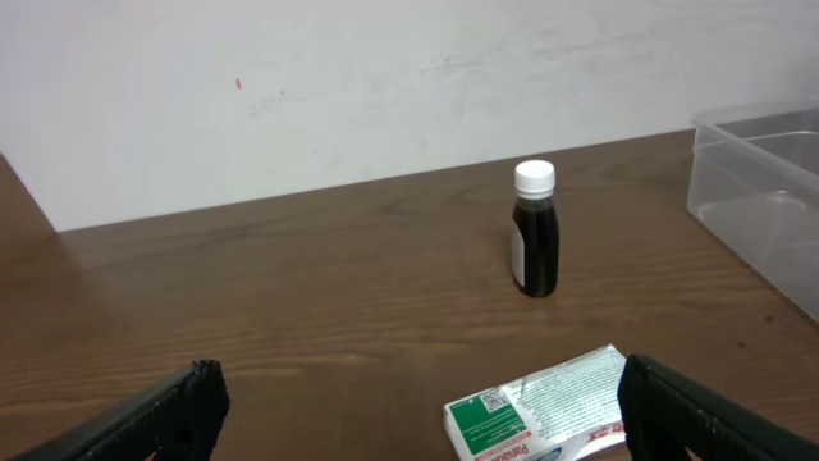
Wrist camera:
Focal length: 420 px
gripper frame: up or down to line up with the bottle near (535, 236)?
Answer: down
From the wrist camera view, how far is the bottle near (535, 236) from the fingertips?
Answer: 255 millimeters
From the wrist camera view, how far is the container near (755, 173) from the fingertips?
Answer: 368 millimeters
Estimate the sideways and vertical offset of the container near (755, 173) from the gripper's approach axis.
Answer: 274 millimeters right; 30 millimeters down
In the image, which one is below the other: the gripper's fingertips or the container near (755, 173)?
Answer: the gripper's fingertips
